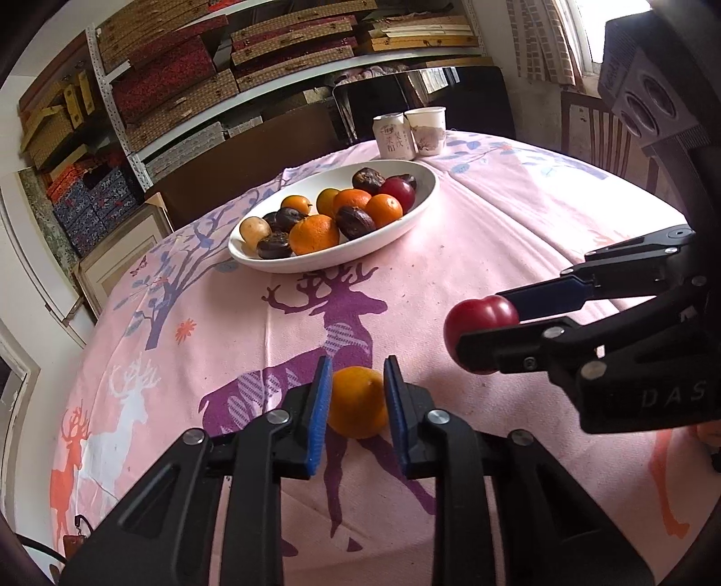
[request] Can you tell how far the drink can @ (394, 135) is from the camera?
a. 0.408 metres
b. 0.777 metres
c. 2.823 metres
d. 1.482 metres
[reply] a.
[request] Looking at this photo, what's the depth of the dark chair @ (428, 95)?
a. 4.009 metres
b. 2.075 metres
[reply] b.
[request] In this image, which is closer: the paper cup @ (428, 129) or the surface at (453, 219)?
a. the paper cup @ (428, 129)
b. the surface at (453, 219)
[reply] b.
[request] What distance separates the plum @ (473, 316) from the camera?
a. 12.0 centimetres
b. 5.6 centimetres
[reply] a.
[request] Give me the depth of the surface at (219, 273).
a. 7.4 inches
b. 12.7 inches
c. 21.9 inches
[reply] b.
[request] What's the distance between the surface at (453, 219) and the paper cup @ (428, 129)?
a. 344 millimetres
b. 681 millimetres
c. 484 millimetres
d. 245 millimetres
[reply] d.
